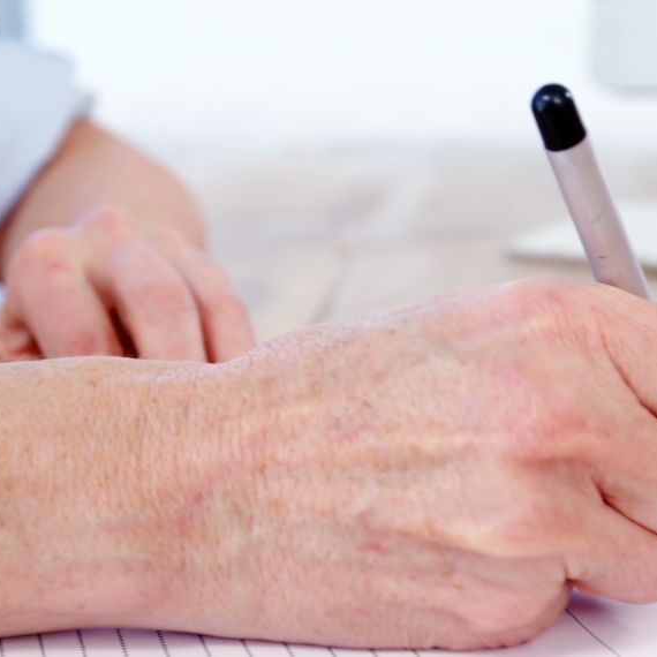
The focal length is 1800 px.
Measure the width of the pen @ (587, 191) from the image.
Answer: 0.9cm
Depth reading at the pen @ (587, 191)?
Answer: 37.8cm
